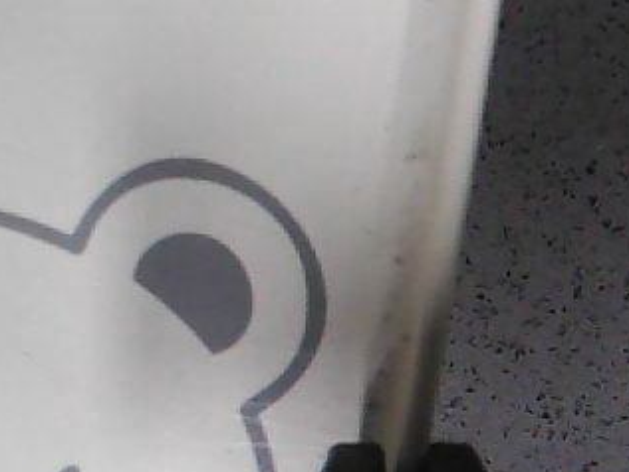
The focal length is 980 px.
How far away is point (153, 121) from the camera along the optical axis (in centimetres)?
14.3

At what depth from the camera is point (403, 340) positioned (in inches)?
5.25

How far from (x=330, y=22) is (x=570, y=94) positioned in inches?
5.62

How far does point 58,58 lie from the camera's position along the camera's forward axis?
0.146 metres

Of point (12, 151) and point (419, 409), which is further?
point (12, 151)

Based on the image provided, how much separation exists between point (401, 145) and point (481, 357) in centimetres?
14.1

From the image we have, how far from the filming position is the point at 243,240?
14.1 cm

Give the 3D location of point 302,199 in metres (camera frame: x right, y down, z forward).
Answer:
(-0.002, -0.005, 0.140)

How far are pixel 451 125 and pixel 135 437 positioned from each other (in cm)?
6.4

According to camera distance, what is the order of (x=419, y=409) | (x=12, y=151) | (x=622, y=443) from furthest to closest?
(x=622, y=443), (x=12, y=151), (x=419, y=409)

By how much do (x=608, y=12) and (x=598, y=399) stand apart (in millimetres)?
105

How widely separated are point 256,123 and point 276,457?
4.8 centimetres

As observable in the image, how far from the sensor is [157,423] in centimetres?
14.4

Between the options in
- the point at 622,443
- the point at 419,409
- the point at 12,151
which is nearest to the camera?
the point at 419,409

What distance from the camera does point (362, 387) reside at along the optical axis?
13.9 centimetres

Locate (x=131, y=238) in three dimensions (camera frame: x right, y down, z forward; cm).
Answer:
(-2.6, 0.0, 14.4)

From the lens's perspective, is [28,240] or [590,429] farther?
[590,429]

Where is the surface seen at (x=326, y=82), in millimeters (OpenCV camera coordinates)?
(2, -22, 140)

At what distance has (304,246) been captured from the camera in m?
0.140

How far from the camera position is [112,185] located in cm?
14.5

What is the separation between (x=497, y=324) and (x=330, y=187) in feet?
0.455

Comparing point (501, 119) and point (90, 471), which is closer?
point (90, 471)

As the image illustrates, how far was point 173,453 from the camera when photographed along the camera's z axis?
143 millimetres
